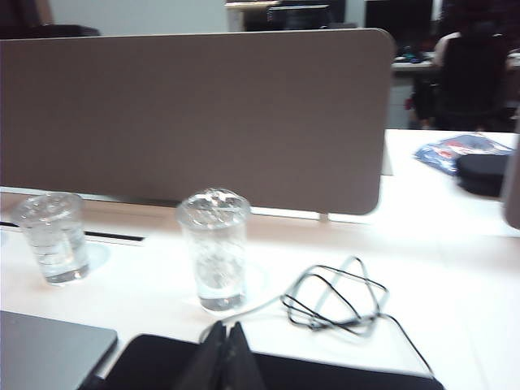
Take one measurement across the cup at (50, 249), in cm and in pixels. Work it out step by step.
Physical size ≈ 13.6 cm
Edge pixels: (45, 194), (54, 283)
Apparent size = √((54 - 45)² + (283 - 194)²) = 89 px
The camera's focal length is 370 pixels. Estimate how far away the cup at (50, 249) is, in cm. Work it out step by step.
Depth = focal length · physical size / apparent size = 370 · 13.6 / 89 = 56.5 cm
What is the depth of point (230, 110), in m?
0.657
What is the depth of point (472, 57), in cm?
282.5
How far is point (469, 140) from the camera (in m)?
1.034
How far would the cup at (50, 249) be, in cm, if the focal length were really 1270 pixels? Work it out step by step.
Depth = focal length · physical size / apparent size = 1270 · 13.6 / 89 = 194.1 cm
